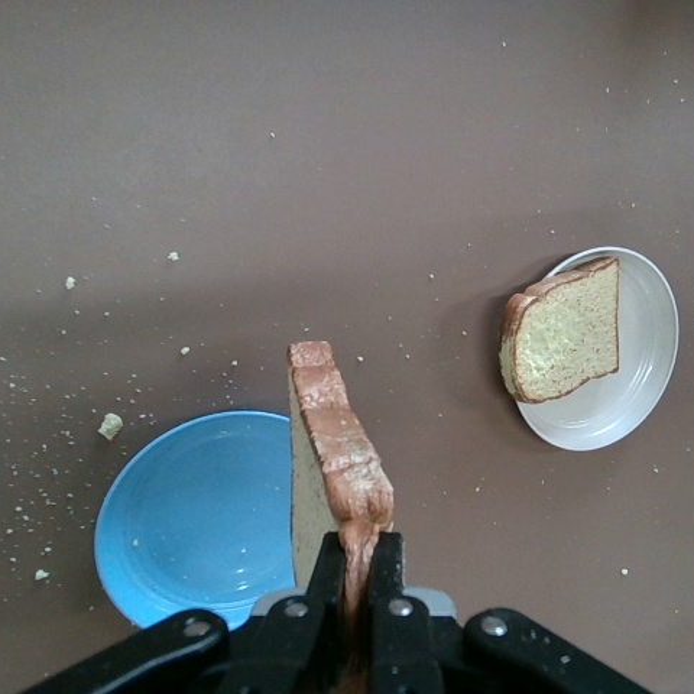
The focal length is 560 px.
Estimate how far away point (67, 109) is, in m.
0.35
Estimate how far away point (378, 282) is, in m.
0.46
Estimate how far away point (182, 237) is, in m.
0.39
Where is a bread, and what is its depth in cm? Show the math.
Location: (560, 331)
Edges: (558, 273), (558, 396)
Span in the image = 396 - 273 = 123 px
Physical span ≈ 11.0 cm
Distance from the camera = focal length × physical span / span in the image = 560 × 11.0 / 123 = 50.1 cm
